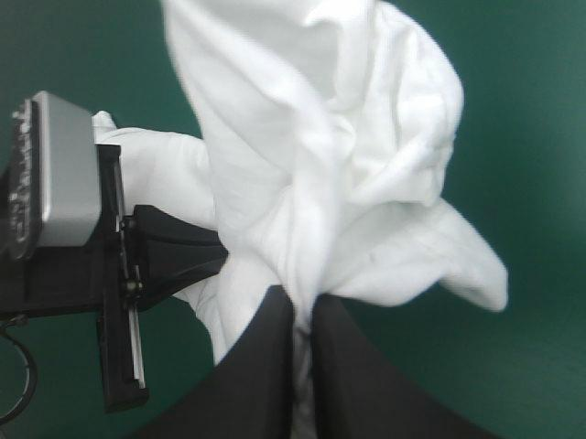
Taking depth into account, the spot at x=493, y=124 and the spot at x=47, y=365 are 48.3 cm apart.
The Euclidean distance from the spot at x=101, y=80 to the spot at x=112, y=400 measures 32.6 cm.
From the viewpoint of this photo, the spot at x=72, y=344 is 44.5 cm away.
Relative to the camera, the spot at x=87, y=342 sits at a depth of 42.9 cm.
